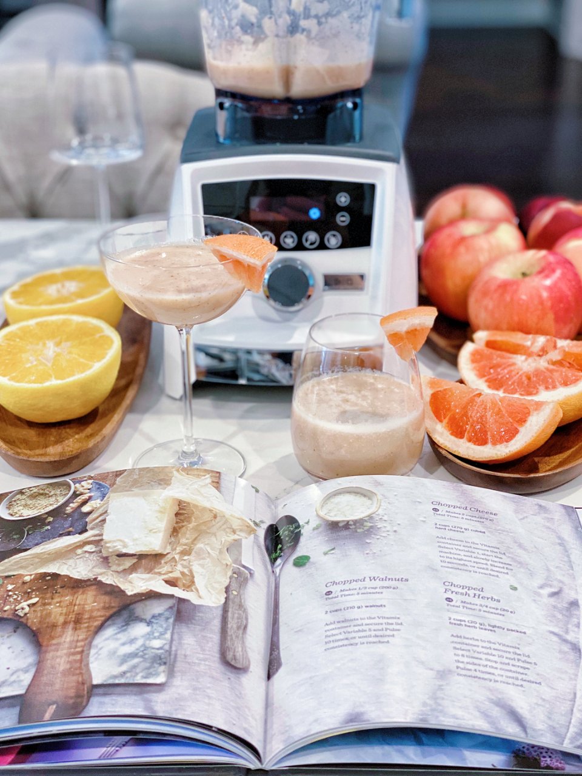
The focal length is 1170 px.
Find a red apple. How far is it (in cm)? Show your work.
Pixel: (463, 259)
Endpoints: (428, 295), (501, 221)
Span in the image = sqrt((501 - 428)**2 + (295 - 221)**2) = 104 px
Physical span ~ 7.9 cm
Distance from the camera = focal length * physical span / span in the image = 1170 * 7.9 / 104 = 88.9 cm
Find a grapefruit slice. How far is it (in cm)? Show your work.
Pixel: (485, 422)
Endpoints: (425, 410), (551, 433)
Span in the image = sqrt((551 - 425)**2 + (433 - 410)**2) = 128 px
Physical span ~ 7.9 cm
Distance from the camera = focal length * physical span / span in the image = 1170 * 7.9 / 128 = 72.2 cm
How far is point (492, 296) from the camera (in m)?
0.833
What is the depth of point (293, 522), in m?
0.645
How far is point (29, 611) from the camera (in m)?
0.584
